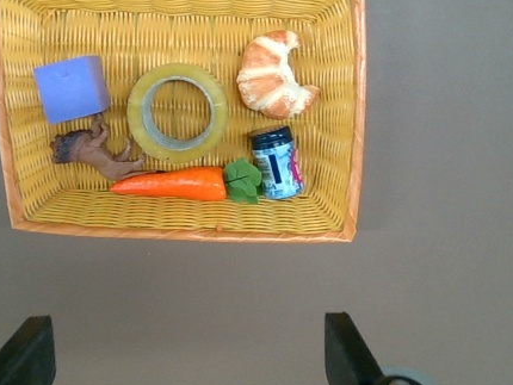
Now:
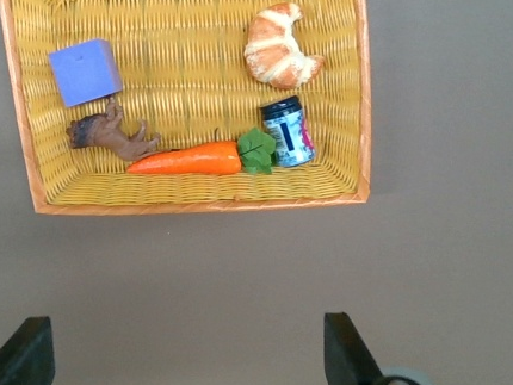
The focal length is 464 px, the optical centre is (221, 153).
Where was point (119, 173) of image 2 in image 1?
[102, 190]
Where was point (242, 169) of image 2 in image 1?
[227, 197]
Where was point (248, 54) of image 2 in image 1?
[241, 81]
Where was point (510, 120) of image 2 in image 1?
[507, 165]
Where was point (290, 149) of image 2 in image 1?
[277, 182]
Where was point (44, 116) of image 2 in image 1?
[27, 129]
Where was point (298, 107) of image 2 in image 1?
[289, 139]
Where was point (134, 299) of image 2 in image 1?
[109, 318]
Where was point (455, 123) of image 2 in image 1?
[450, 164]
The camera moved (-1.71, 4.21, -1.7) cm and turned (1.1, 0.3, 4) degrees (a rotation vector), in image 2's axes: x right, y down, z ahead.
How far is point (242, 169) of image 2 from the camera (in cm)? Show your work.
In image 1: (227, 197)
Lens distortion: small
Without the rotation = (227, 197) rotated by (-1.1, -0.3, -4) degrees = (228, 206)
Disparity in y = 206 − 169 = 37 px
Pixels from centre = 206 − 153 = 53 px
Depth = (focal length × move down − pixels from centre × move ahead) ÷ disparity = (464 × 4.21 − 53 × (-1.7)) ÷ 37 = (1953.44 − (-90.1)) ÷ 37 = 2043.54 ÷ 37 = 55.2 cm
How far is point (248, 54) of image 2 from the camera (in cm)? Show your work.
In image 1: (241, 81)
Lens distortion: small
Without the rotation = (241, 81) rotated by (-1.1, -0.3, -4) degrees = (234, 89)
Disparity in y = 89 − 54 = 35 px
Pixels from centre = 89 − 153 = -64 px
Depth = (focal length × move down − pixels from centre × move ahead) ÷ disparity = (464 × 4.21 − (-64) × (-1.7)) ÷ 35 = (1953.44 − 108.8) ÷ 35 = 1844.64 ÷ 35 = 52.7 cm
